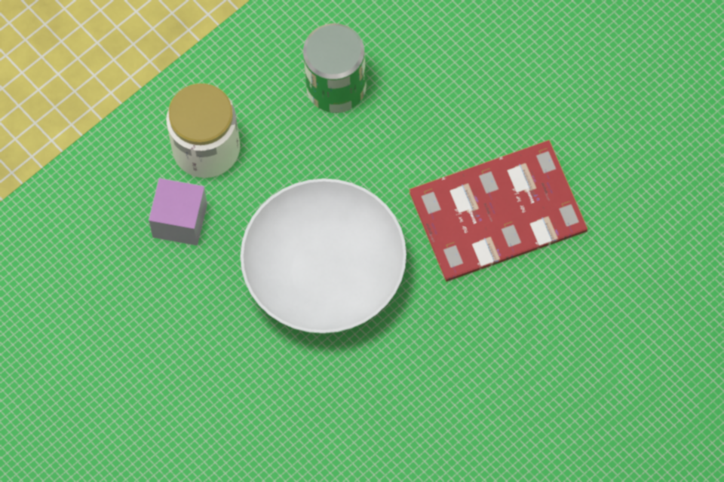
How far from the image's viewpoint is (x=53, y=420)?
388.9 centimetres

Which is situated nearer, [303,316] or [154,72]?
[303,316]

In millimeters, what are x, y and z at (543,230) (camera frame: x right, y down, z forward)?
(220, -12, 3954)

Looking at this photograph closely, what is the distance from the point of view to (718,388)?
12.749ft

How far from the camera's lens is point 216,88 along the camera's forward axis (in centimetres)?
392.4

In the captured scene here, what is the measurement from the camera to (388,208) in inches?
154.24

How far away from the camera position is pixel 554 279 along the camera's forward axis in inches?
155.18

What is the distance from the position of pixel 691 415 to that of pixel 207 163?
65.7 centimetres

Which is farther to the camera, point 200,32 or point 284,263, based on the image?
point 200,32

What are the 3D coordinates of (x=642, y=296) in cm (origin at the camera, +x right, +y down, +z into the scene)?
(33.9, 6.7, 393.1)

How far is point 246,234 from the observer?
153.92 inches

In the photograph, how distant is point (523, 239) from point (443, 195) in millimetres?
112

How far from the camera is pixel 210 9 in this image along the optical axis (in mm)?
4844

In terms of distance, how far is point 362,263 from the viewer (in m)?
3.95

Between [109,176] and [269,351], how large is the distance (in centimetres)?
30.4

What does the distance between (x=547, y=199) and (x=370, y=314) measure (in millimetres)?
269
